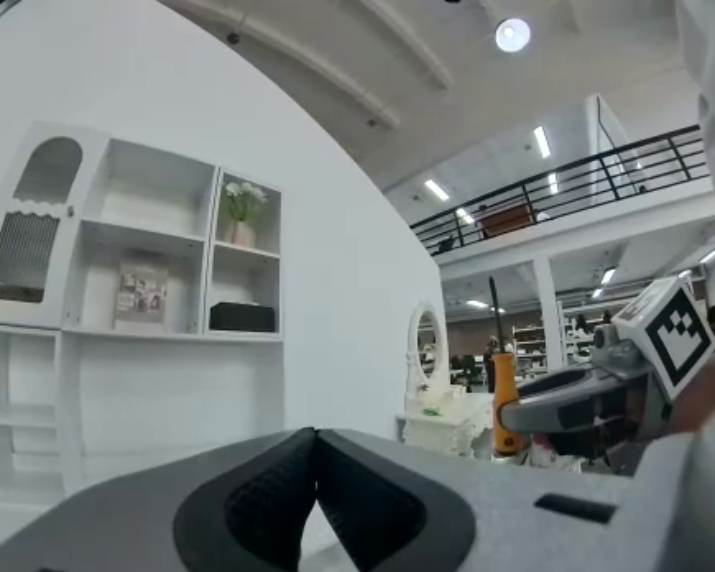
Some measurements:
(1) How far away does pixel (278, 152) sit from the point where this was shot (cm)?
Solution: ~132 cm
(2) How far is pixel (268, 132) from me, looking through this camera (cm)?
Solution: ~130 cm
(3) i need the depth for pixel (301, 196)
Measure in cm.
Solution: ~136 cm
(4) What's the front-to-back distance from pixel (304, 280) to pixel (373, 398), relative to the camera (cm)?
Solution: ~22 cm
(5) Pixel (125, 419) is how far from the camera (cm)?
Solution: ~54 cm
(6) Camera-to-pixel (400, 224) range (cm)?
Solution: ~221 cm
